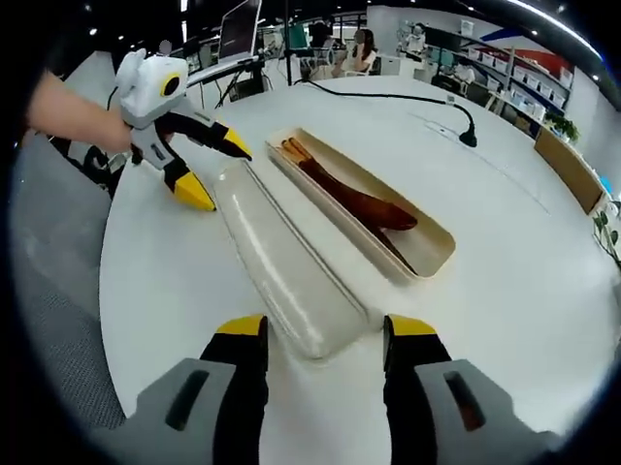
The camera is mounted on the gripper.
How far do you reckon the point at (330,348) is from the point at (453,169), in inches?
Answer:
Roughly 10.1 in in a straight line.
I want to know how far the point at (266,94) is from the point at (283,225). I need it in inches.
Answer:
Roughly 20.0 in.
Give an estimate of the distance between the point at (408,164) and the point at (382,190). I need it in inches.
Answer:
3.6 in or so.
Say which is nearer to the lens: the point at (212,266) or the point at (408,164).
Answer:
It looks like the point at (212,266) is nearer.
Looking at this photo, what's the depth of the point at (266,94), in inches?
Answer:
Roughly 19.2 in.
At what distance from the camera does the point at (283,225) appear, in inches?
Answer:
Estimated at 6.9 in.
